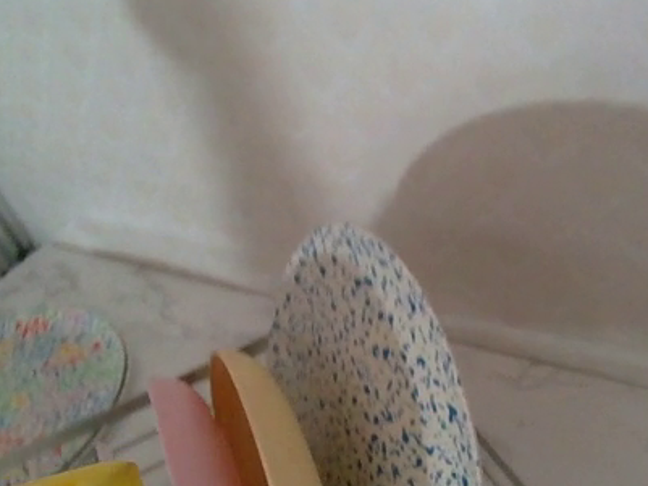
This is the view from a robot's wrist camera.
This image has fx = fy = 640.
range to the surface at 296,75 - 459 mm.
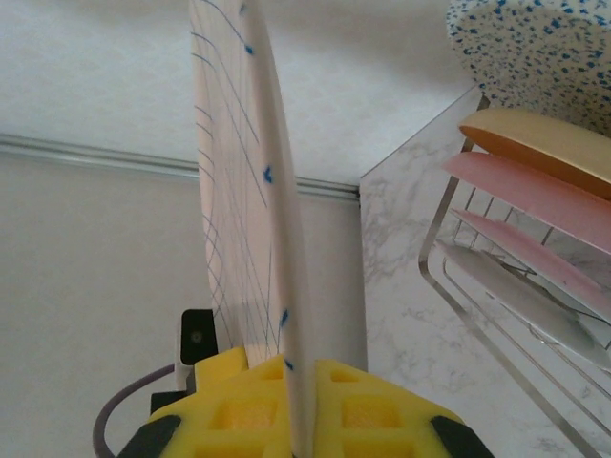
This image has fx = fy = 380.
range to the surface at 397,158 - 762 mm.
